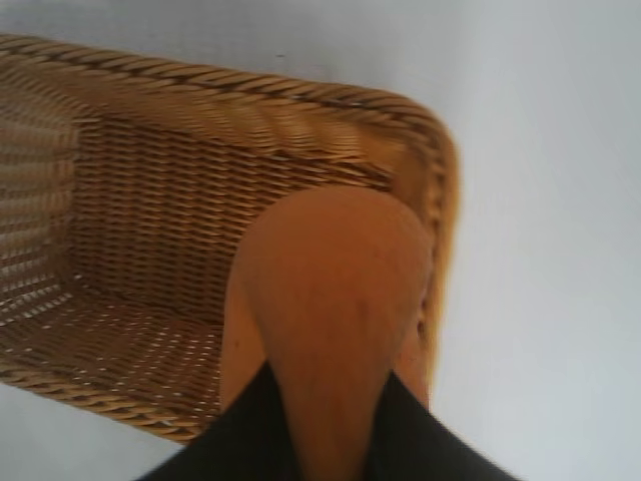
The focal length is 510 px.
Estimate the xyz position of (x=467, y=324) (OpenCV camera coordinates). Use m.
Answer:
(0.086, 0.057, 0.310)

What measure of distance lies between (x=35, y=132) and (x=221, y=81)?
16.0 cm

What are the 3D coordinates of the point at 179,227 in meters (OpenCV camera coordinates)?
(-0.095, -0.001, 0.339)

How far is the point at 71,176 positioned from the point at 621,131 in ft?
1.12

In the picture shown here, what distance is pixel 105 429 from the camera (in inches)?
14.40

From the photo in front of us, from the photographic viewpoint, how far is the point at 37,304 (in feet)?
1.11

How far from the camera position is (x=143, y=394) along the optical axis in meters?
0.28

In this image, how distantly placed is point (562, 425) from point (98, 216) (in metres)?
0.32

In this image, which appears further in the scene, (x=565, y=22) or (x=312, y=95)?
(x=565, y=22)

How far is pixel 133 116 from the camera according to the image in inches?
12.97

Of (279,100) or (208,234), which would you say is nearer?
(279,100)

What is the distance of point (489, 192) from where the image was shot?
30.3 cm

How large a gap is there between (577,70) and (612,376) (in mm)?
174

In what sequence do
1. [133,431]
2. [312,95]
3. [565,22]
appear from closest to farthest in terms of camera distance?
[312,95] → [565,22] → [133,431]

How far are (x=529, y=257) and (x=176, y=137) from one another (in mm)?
230

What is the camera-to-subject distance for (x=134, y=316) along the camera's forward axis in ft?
1.12

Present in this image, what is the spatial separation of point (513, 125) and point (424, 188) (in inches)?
4.14

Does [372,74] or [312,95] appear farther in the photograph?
[372,74]

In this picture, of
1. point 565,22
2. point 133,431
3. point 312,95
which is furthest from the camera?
point 133,431

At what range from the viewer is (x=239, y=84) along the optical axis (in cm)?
24.0

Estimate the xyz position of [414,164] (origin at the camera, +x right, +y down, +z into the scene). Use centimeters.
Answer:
(4.3, -3.1, 24.6)

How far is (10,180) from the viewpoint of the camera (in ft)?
1.05

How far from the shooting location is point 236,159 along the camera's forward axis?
0.33 meters
